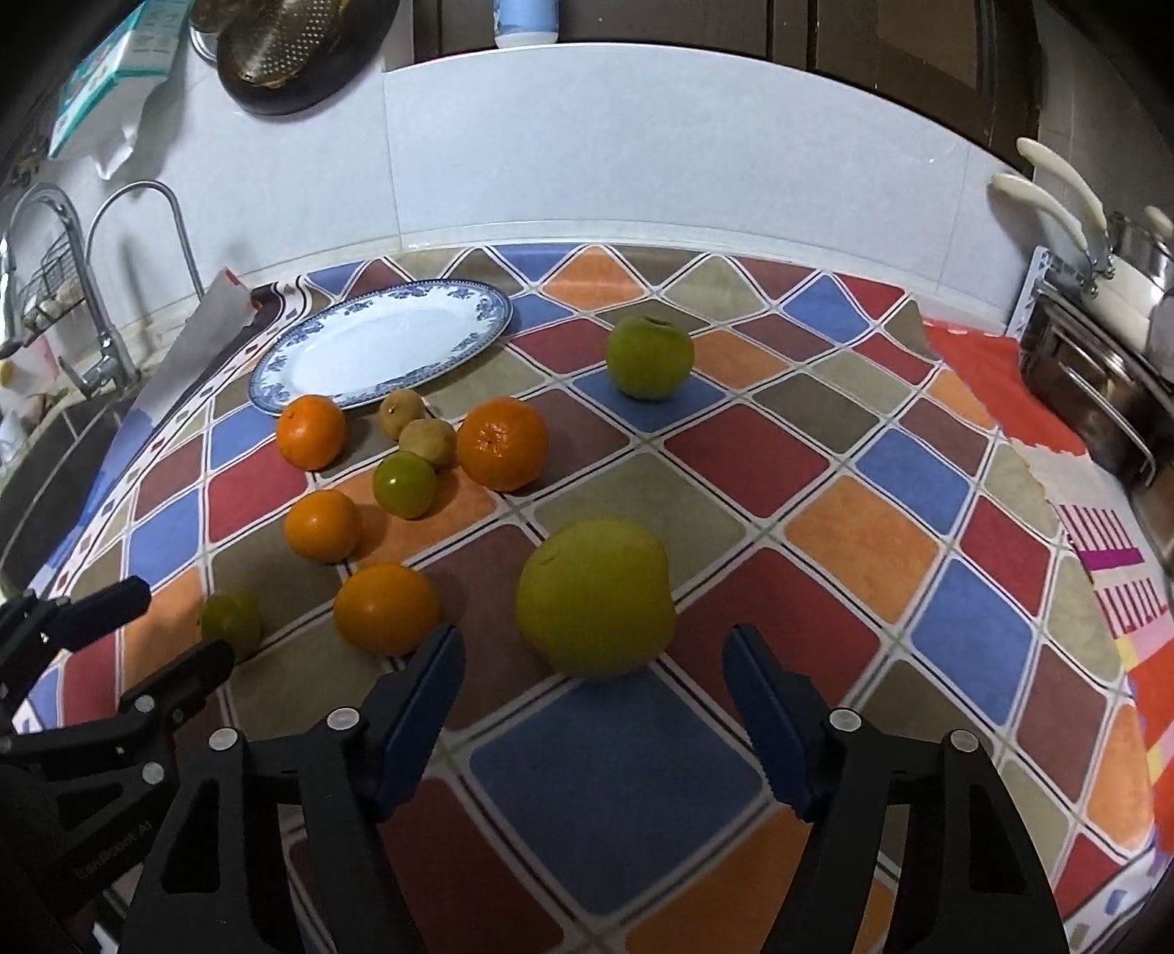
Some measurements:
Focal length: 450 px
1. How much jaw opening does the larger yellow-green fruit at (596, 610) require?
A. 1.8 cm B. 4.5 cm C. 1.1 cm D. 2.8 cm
B. 4.5 cm
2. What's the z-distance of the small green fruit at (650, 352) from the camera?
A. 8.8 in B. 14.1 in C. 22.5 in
A. 8.8 in
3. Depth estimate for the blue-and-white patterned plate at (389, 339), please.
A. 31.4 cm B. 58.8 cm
A. 31.4 cm
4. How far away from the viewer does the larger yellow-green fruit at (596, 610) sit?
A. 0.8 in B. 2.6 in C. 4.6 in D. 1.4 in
C. 4.6 in
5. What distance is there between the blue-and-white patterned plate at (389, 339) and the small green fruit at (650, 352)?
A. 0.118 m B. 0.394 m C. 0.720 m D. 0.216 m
D. 0.216 m
